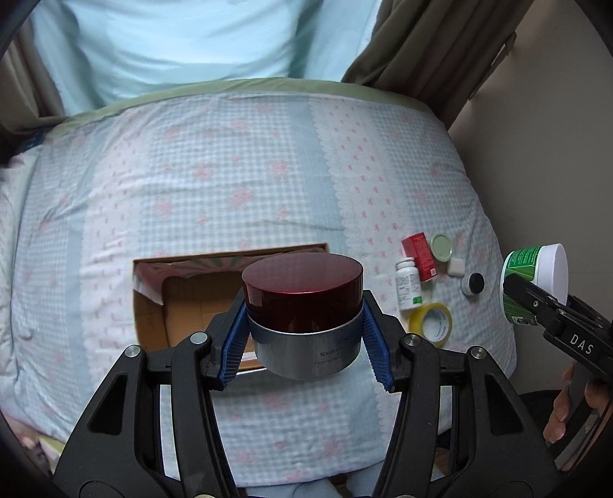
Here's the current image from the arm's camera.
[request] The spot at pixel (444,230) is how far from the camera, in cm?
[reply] It's roughly 53.1 centimetres from the lens.
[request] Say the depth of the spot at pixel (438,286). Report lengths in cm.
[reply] It's 48.7 centimetres away.
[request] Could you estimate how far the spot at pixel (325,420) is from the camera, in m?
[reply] Estimated at 0.346 metres.
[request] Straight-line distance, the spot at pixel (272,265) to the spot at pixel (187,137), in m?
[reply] Around 0.526 metres.
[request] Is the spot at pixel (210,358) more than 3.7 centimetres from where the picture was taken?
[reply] Yes
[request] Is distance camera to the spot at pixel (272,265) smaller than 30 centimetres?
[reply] Yes
